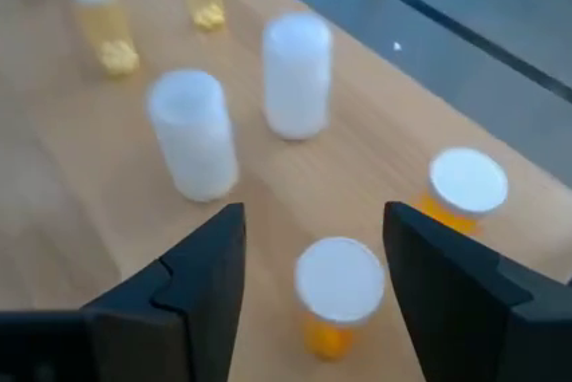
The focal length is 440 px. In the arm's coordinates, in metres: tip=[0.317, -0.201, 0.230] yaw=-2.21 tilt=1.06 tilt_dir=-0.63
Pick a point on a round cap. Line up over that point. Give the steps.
Round cap: at (339, 267)
Where the gripper would land: (318, 272)
Gap right in the image ≈ 0.006 m
Gap up in the image ≈ 0.002 m
Image right, in the arm's axes = (cos(yaw), sin(yaw)) = (cos(-2.21), sin(-2.21)) = (-0.597, -0.803)
Image up, in the arm's axes = (-sin(yaw), cos(yaw)) = (0.803, -0.597)
Move = gap right × image right + gap up × image up = 0.006 × (-0.597, -0.803) + 0.002 × (0.803, -0.597) = (-0.002, -0.006) m
Goal = tip + move = (0.317, -0.201) + (-0.002, -0.006) = (0.315, -0.207) m
Length of the move = √((-0.002)² + (-0.006)²) = 0.006 m
Lined up to begin with (within 0.02 m)? 0.006 < 0.02, so yes
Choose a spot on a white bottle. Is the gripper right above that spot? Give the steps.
White bottle: at (296, 35)
Where the gripper would land: (318, 272)
Gap right in the image ≈ -0.004 m
Gap up in the image ≈ 0.113 m
Image right, in the arm's axes = (cos(yaw), sin(yaw)) = (cos(-2.21), sin(-2.21)) = (-0.597, -0.803)
Image up, in the arm's axes = (-sin(yaw), cos(yaw)) = (0.803, -0.597)
Move = gap right × image right + gap up × image up = -0.004 × (-0.597, -0.803) + 0.113 × (0.803, -0.597) = (0.093, -0.064) m
Goal = tip + move = (0.317, -0.201) + (0.093, -0.064) = (0.410, -0.265) m
Length of the move = √(0.093² + (-0.064)²) = 0.113 m
Lined up (within 0.02 m)? 0.113 ≥ 0.02, so no
